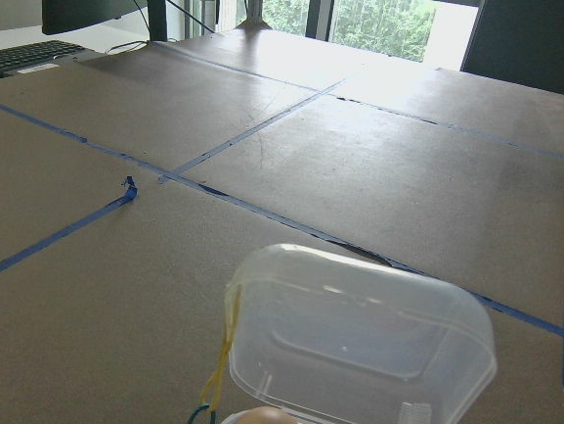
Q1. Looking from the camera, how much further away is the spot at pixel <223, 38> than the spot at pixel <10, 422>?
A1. approx. 85.6 cm

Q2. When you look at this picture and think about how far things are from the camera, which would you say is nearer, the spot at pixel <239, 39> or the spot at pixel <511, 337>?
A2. the spot at pixel <511, 337>

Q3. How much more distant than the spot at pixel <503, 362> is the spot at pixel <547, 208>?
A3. approx. 20.4 cm

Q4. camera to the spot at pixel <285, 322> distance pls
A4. approx. 32.6 cm

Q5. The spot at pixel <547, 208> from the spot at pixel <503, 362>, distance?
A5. approx. 27.7 cm

